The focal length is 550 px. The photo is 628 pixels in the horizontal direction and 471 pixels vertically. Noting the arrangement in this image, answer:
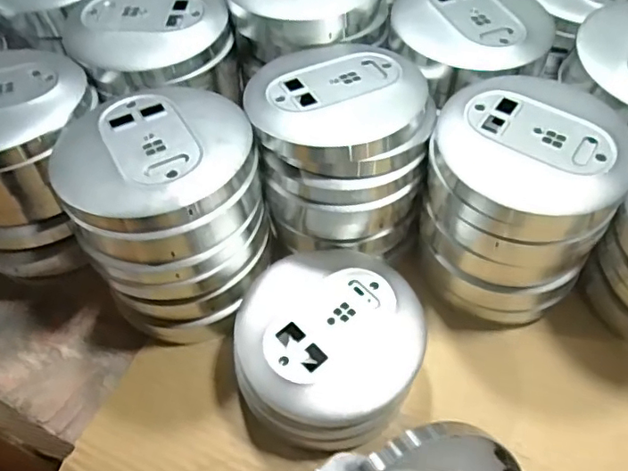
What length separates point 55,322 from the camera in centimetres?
48.4

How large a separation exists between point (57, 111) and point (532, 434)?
1.394 ft

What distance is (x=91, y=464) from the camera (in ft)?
1.347

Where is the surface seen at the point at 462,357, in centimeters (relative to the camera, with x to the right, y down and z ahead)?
(12.1, 9.9, 44.2)

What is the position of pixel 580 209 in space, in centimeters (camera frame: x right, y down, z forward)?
(17.5, -1.7, 35.4)

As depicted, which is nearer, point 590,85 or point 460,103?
point 460,103

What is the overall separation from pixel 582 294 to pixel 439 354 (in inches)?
5.40

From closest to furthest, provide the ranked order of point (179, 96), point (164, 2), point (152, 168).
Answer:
1. point (152, 168)
2. point (179, 96)
3. point (164, 2)

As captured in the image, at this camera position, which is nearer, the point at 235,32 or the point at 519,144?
the point at 519,144

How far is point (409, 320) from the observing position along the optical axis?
0.398 meters

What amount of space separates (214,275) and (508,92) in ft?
0.838

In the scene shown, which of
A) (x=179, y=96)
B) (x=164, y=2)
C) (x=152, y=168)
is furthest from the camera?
(x=164, y=2)

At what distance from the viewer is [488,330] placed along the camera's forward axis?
454 mm

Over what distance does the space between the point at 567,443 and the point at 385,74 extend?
0.997 feet

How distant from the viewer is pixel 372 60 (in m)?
0.426

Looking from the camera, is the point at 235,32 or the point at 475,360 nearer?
the point at 475,360

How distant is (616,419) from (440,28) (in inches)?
13.20

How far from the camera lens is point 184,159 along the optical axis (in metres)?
0.368

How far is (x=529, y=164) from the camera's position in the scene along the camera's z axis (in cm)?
36.2

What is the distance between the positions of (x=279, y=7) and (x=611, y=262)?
33.8cm

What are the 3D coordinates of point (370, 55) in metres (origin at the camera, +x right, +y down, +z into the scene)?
(0.045, -0.141, 0.431)

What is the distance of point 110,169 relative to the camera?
36.6 cm

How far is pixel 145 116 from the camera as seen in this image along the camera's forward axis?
40.2cm
